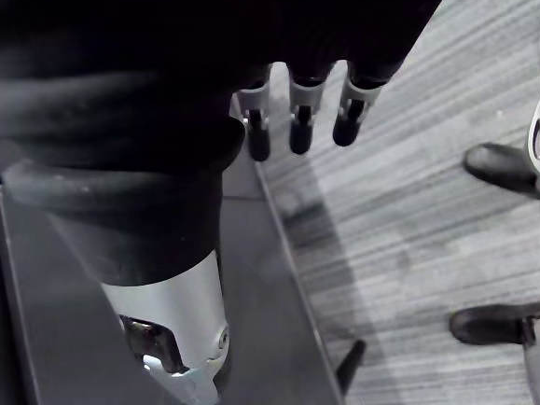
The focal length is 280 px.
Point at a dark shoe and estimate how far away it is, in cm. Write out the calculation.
Position in the image: (500, 166)
Edge pixels: (502, 186), (515, 148)
Size in the image = √((515 − 502)² + (186 − 148)²) = 40 px
Physical size ≈ 6.6 cm
Depth = focal length × physical size ÷ size in the image = 280 × 6.6 ÷ 40 = 46.2 cm
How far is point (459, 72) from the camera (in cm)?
52.1
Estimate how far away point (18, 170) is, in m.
0.05
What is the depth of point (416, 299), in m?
0.56
